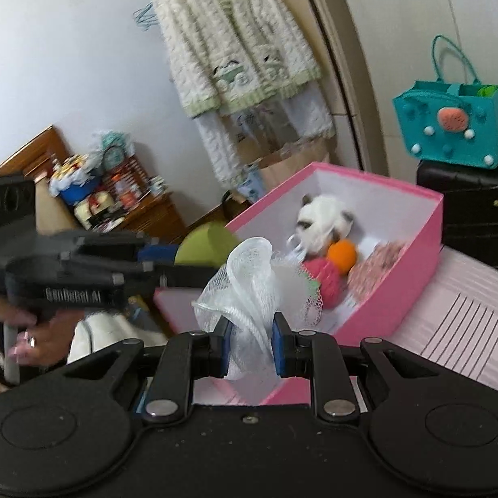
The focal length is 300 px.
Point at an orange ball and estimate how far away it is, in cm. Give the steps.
Pixel: (342, 254)
Edge pixels: (333, 242), (353, 266)
Size in pixels = sqrt((353 - 333)**2 + (266 - 242)**2) = 31 px
Physical size ~ 4.0 cm
Depth = focal length * physical size / size in pixels = 300 * 4.0 / 31 = 38.7 cm
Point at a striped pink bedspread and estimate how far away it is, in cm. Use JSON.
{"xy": [474, 328], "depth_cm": 25.9}
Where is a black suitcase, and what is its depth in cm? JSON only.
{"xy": [479, 207], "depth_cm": 65.5}
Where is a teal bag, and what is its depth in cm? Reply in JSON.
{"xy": [454, 122], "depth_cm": 57.0}
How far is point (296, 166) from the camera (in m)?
1.246
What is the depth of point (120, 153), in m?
1.354
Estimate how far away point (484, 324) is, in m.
0.256
